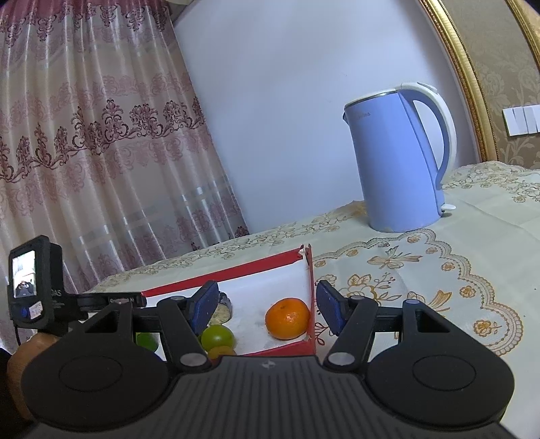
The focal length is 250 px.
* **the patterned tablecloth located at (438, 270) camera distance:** 24 cm.
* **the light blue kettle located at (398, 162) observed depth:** 35 cm.
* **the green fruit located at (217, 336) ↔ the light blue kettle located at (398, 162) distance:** 35 cm.
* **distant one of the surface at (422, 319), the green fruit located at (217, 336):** The green fruit located at (217, 336).
